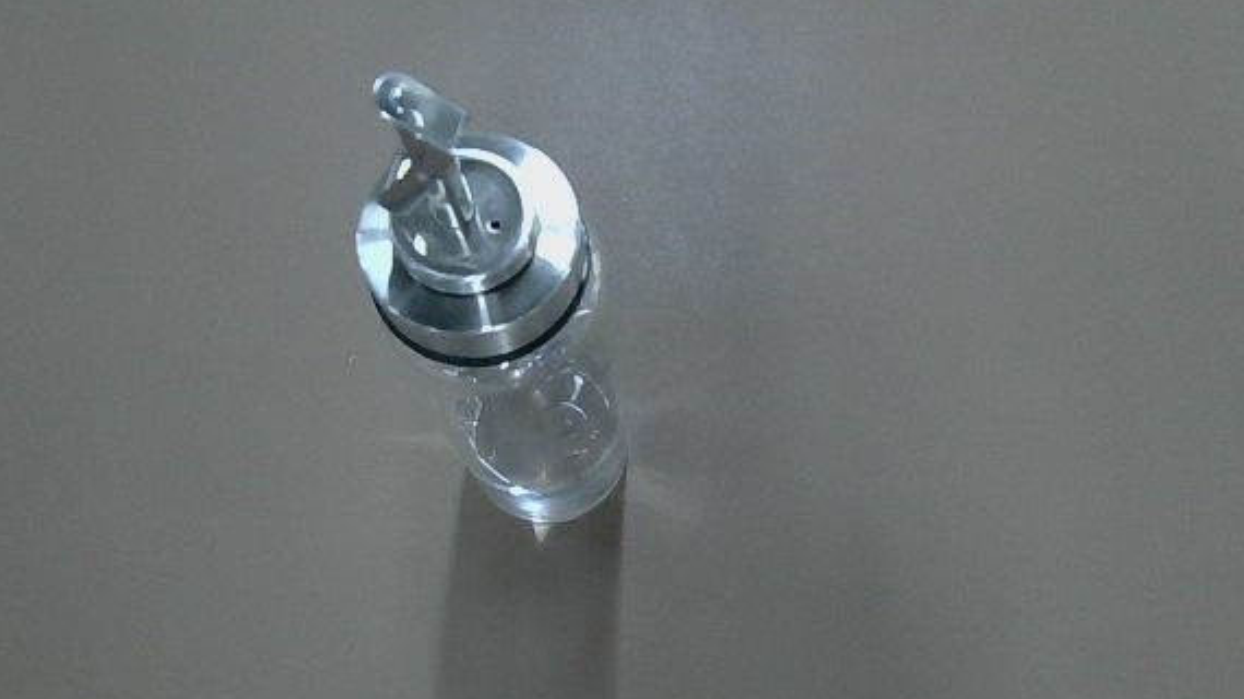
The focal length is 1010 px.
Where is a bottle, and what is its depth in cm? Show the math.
Position in the image: (476, 258)
Endpoints: (391, 329), (593, 253)
Apparent size = sqrt((593 - 391)^2 + (329 - 253)^2) = 216 px
Real size: about 5.0 cm
Depth = focal length * real size / apparent size = 1010 * 5.0 / 216 = 23.4 cm
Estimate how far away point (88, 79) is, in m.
0.439
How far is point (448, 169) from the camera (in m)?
0.197
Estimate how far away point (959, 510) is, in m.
0.370
